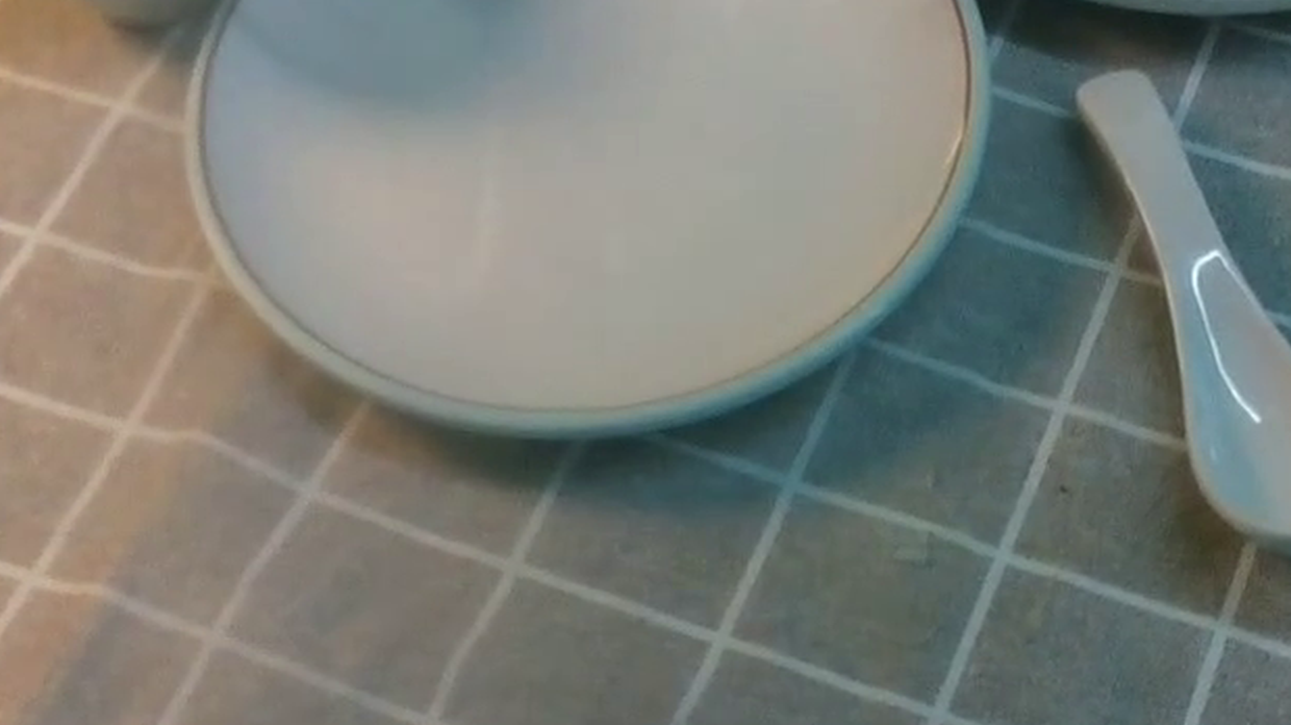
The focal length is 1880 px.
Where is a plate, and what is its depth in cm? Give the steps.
Location: (590, 94)
Edge pixels: (192, 116), (983, 116)
Size in pixels = 983 - 192 = 791 px
True size ~ 18.0 cm
Distance from the camera = focal length * true size / size in pixels = 1880 * 18.0 / 791 = 42.8 cm
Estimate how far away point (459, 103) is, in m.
0.447
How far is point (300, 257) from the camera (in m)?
0.422
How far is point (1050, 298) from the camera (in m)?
0.429
